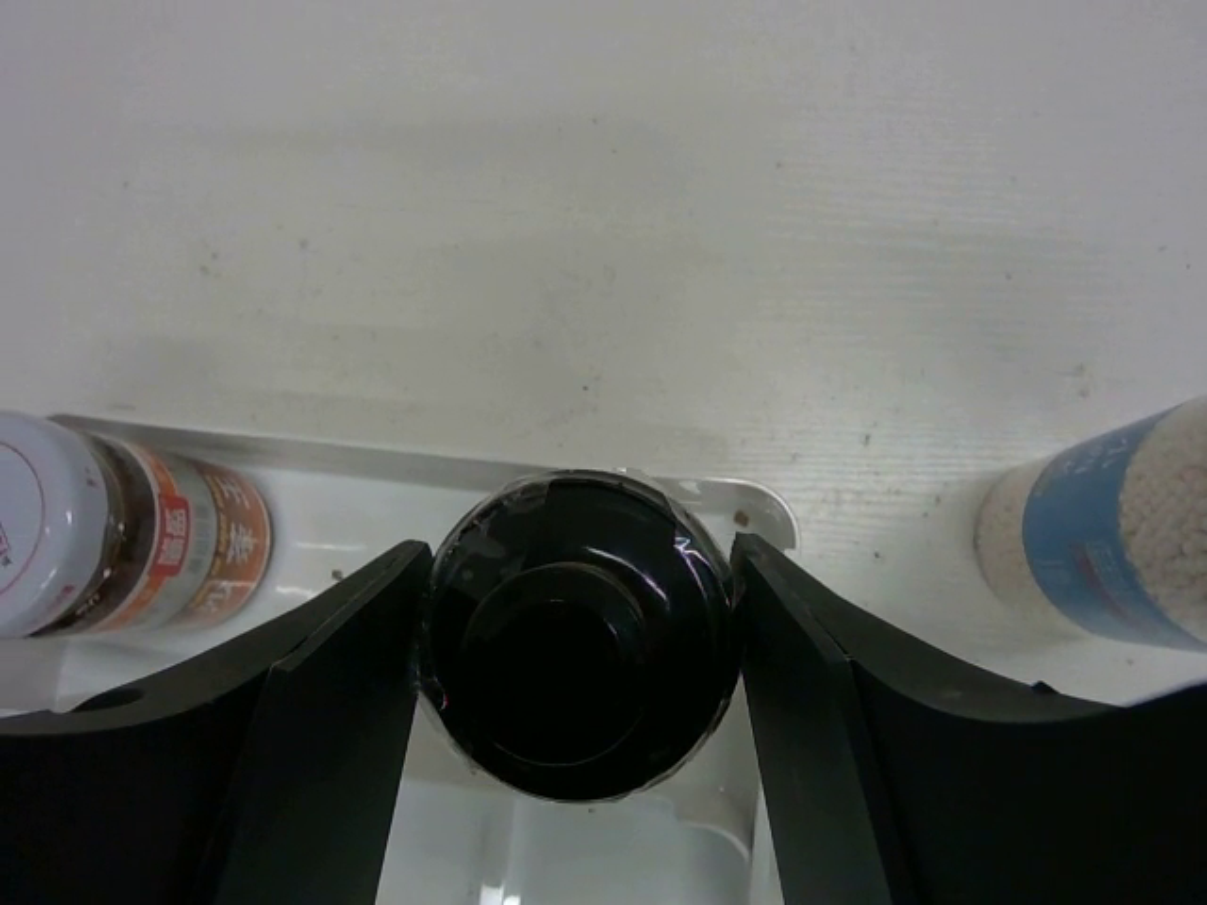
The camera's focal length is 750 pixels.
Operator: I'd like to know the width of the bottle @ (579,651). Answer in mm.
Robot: 53 mm
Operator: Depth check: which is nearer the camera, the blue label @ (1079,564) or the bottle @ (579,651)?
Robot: the bottle
